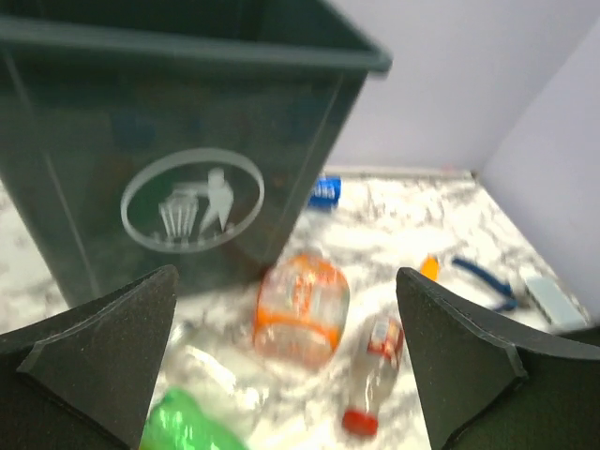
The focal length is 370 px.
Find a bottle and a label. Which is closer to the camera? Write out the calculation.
Bottle: at (376, 361), depth ≈ 44.1 cm
Label: at (178, 203), depth ≈ 32.7 cm
Compare the depths: 32.7 < 44.1
Closer to the camera: label
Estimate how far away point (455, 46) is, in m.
0.65
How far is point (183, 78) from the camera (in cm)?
23.5
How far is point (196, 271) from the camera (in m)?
0.43
